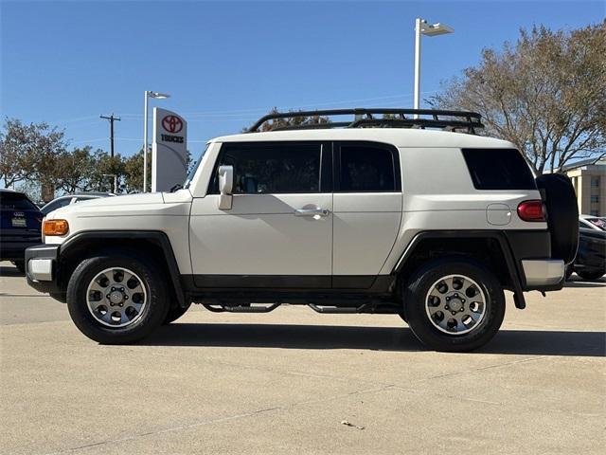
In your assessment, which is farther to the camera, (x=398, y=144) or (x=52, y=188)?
(x=52, y=188)

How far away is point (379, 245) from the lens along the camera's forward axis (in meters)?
6.19

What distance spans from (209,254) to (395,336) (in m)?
2.32

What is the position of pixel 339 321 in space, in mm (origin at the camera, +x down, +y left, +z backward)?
(1199, -464, -8352)

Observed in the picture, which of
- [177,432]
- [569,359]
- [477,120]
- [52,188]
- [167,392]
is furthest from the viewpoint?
[52,188]

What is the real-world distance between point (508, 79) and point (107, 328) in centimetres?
2243

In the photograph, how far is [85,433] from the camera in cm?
394

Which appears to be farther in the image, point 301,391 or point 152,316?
point 152,316

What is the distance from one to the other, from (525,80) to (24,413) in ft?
79.5

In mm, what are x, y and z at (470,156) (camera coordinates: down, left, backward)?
(-676, -1602, -6293)

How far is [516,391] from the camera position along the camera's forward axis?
499cm

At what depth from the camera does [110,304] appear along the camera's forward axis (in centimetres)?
637

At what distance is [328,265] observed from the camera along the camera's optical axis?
6.23 meters

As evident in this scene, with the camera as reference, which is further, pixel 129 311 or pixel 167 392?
pixel 129 311

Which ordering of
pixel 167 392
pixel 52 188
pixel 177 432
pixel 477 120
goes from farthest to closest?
pixel 52 188 → pixel 477 120 → pixel 167 392 → pixel 177 432

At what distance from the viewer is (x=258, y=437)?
3.89 m

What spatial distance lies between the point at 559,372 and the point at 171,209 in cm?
378

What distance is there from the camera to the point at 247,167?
640 centimetres

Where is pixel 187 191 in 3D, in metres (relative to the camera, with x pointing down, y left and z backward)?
(-0.36, 1.12, -6.40)

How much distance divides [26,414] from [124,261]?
2.20 meters

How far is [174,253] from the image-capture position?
6.29 meters

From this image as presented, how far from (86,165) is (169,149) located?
3813cm

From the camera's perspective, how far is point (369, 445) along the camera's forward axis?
3.81 meters
